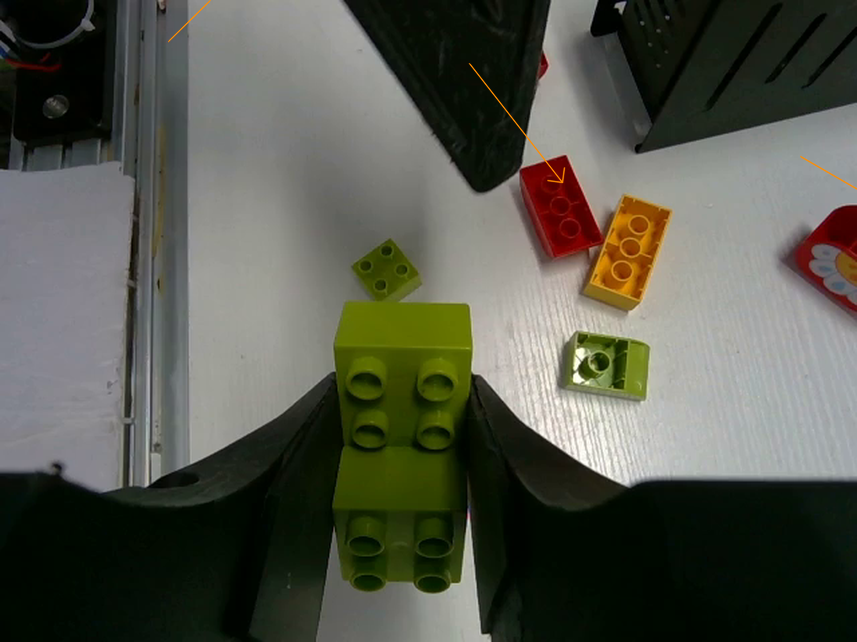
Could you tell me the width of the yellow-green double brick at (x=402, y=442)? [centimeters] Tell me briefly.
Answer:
Roughly 2.9 centimeters.
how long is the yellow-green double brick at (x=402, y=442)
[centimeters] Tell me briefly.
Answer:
Approximately 7.2 centimeters.
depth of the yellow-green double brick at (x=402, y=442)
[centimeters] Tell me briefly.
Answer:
13.2 centimeters.
